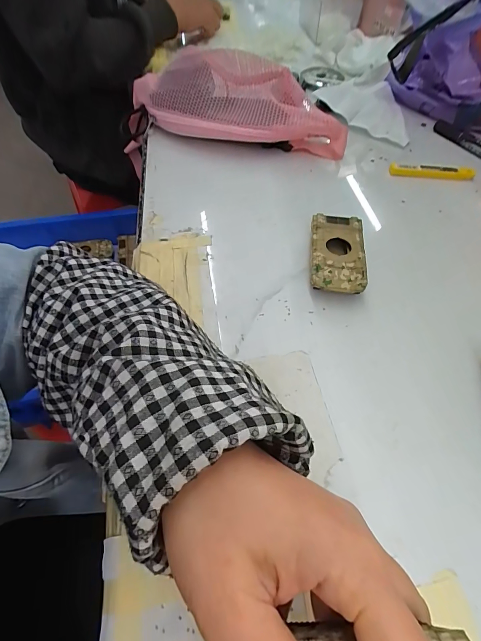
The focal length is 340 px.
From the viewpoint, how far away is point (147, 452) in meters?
0.13

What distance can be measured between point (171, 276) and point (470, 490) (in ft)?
0.95

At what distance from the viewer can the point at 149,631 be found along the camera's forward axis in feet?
0.60

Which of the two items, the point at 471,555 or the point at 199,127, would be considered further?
the point at 199,127

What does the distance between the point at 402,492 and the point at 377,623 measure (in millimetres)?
135

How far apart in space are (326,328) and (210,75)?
0.39 metres

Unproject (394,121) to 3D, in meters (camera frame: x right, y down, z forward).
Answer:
(0.223, -0.289, 0.491)

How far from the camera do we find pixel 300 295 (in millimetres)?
319

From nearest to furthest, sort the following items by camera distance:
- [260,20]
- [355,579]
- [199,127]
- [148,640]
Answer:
[355,579] < [148,640] < [199,127] < [260,20]

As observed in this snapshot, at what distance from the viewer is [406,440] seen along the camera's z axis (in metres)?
0.24

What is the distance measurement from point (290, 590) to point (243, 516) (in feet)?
0.10

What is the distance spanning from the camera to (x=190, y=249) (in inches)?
14.02

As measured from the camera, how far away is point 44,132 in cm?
75.6

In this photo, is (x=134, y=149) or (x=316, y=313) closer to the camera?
(x=316, y=313)

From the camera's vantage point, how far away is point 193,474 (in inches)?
4.65

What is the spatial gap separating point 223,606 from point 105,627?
132 millimetres

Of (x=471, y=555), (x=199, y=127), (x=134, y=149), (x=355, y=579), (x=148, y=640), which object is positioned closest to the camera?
(x=355, y=579)

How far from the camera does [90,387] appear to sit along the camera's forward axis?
6.55 inches

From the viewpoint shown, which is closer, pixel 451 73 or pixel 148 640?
pixel 148 640

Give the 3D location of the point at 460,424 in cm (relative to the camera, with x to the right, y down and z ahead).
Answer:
(16.3, 7.7, 25.0)

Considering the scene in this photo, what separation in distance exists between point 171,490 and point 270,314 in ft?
0.69

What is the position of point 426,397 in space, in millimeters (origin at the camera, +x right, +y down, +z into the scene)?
(146, 60, 265)

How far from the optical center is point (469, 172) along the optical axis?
429mm
